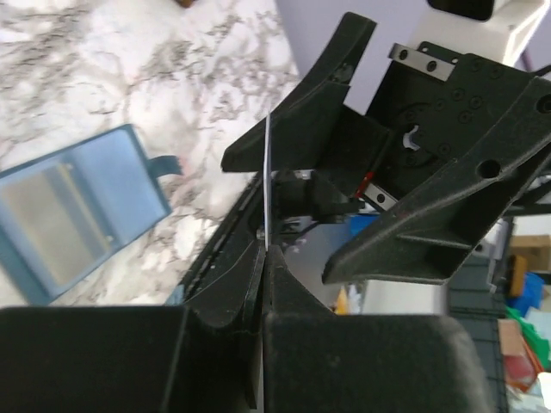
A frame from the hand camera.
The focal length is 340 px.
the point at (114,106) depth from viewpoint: 0.329 meters
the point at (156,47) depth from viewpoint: 0.379 meters
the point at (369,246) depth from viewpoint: 0.135 meters
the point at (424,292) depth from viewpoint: 2.643 meters
